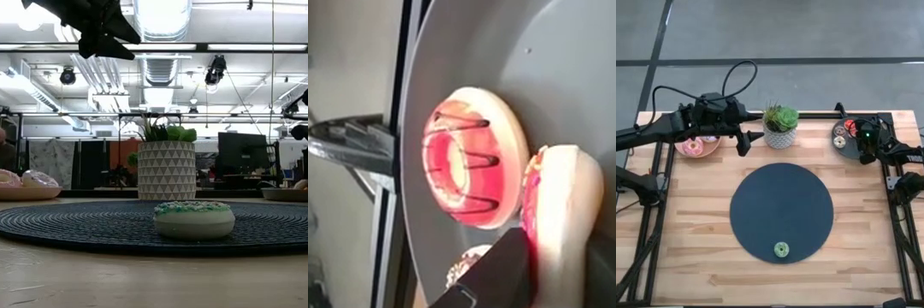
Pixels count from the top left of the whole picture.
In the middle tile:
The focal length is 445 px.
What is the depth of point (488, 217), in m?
0.152
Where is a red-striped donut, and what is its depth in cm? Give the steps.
Location: (471, 157)
Edge pixels: (462, 222), (486, 91)
Size in pixels = sqrt((486 - 462)^2 + (222 - 91)^2) = 133 px
Physical size: about 4.7 cm
Distance = focal length * physical size / size in pixels = 445 * 4.7 / 133 = 15.7 cm
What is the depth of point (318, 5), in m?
2.518
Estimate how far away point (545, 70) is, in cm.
13.5
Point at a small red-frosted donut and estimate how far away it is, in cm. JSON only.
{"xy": [561, 236], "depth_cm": 9.4}
